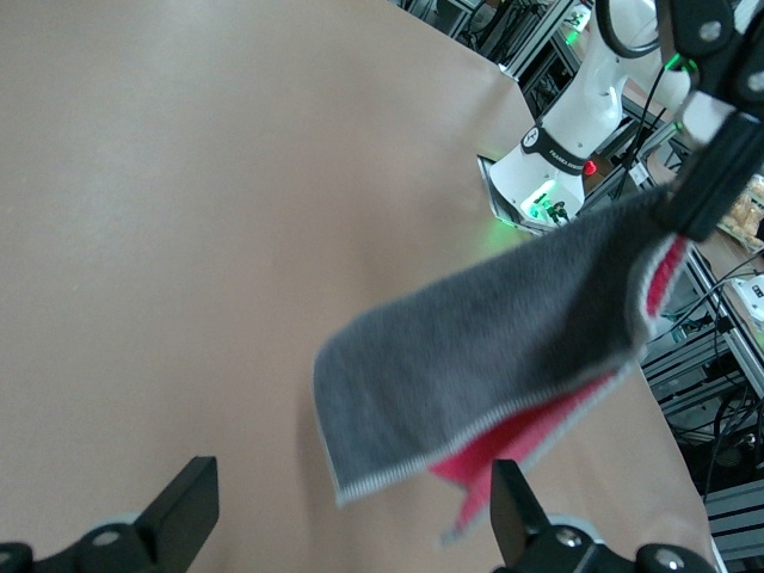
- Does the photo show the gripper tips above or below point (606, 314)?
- below
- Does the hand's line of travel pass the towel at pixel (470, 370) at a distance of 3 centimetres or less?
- no
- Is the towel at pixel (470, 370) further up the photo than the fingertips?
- yes
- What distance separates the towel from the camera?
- 25.1 centimetres
